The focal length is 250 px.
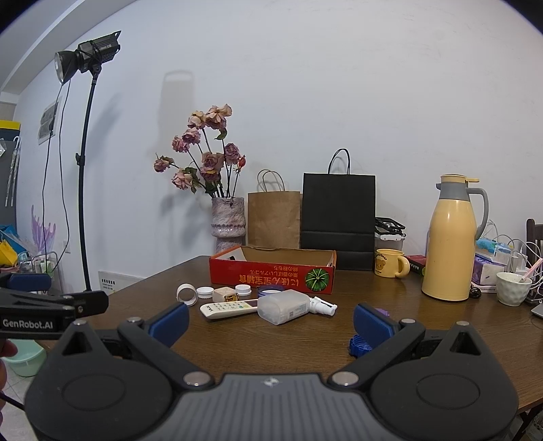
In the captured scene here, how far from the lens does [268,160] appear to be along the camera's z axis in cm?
95.9

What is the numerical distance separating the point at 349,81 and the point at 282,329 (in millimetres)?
953

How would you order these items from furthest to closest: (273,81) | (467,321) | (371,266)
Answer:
(273,81) > (371,266) > (467,321)

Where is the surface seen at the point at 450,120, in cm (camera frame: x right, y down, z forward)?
(73.8, -51.8, 76.0)

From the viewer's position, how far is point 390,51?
2.496 ft

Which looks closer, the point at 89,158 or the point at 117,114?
the point at 117,114

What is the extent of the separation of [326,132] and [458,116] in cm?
60.4

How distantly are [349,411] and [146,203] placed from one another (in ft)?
4.153

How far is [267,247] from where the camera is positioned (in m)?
0.939

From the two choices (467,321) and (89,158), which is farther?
(89,158)

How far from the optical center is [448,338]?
67mm

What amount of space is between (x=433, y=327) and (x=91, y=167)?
171.7 centimetres

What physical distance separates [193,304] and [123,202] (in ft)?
3.118

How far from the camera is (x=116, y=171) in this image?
1132mm

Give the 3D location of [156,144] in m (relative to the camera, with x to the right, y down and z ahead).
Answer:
(-0.557, -0.487, 1.056)

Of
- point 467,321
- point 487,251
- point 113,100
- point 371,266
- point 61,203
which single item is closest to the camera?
point 467,321

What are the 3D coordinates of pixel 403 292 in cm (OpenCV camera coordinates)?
(34.2, 12.3, 59.0)

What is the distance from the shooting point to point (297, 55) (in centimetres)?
85.5

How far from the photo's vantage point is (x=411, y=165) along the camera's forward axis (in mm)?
839

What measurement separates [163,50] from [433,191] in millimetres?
1500

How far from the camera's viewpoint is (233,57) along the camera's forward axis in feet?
2.990

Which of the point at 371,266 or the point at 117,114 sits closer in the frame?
the point at 371,266

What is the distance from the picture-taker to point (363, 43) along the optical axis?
78.0cm
